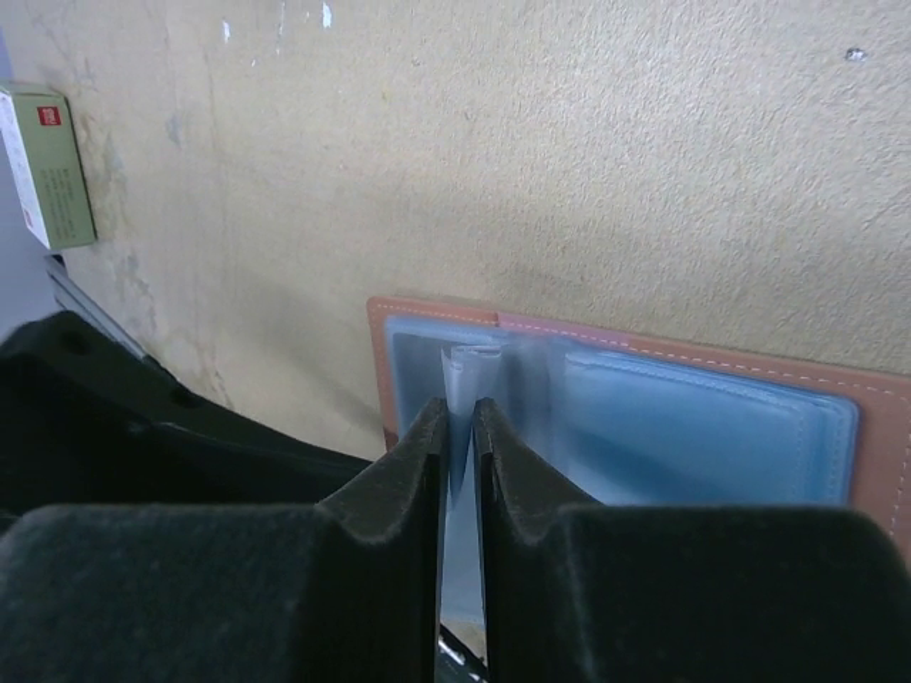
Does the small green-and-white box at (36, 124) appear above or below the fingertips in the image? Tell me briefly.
The small green-and-white box at (36, 124) appears above the fingertips in the image.

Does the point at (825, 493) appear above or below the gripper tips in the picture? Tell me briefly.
In the picture, the point at (825, 493) is below the gripper tips.

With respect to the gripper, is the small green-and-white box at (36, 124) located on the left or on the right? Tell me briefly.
left

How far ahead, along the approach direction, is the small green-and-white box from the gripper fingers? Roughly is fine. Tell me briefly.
Something like 284 mm.

